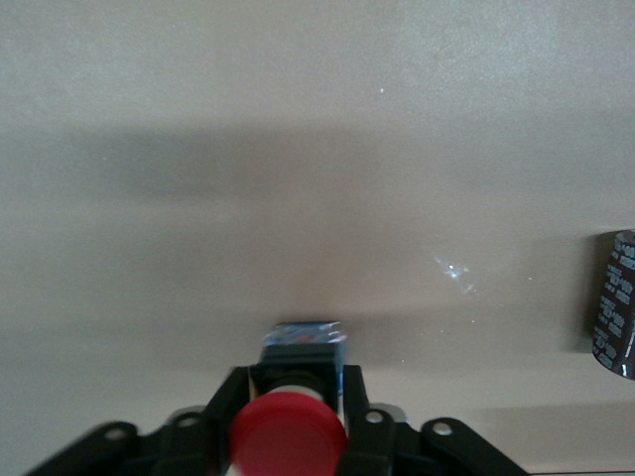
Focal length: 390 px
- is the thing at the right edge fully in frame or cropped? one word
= Cropped
- The red button at x=291, y=434 is less than 5.2 cm from camera, true? Yes or no?
= no
- how far away is pixel x=501, y=203 from the camera in this shot
(in centimeters)
= 16.8
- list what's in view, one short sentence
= A black gripper with a round red part, a dark printed cylindrical object at the right edge, and a plain greyish surface with a small shiny mark.
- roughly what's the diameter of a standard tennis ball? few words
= About 6.7 cm
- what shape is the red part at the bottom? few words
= Round, like a disc
